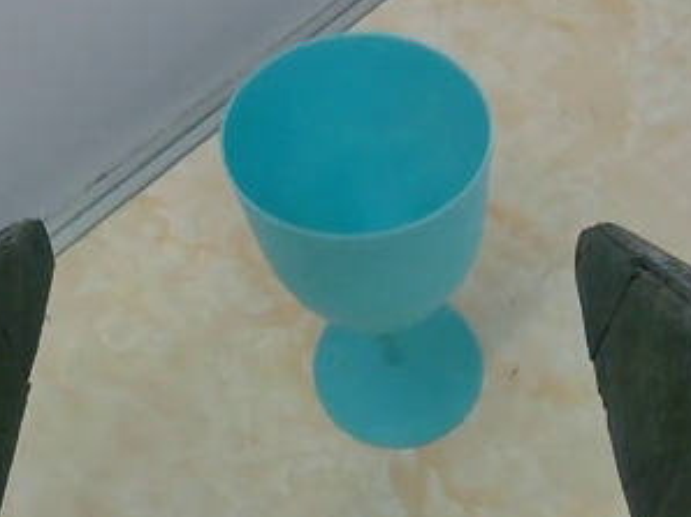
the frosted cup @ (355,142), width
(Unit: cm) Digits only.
6.8
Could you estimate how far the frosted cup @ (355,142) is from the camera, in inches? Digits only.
12.6
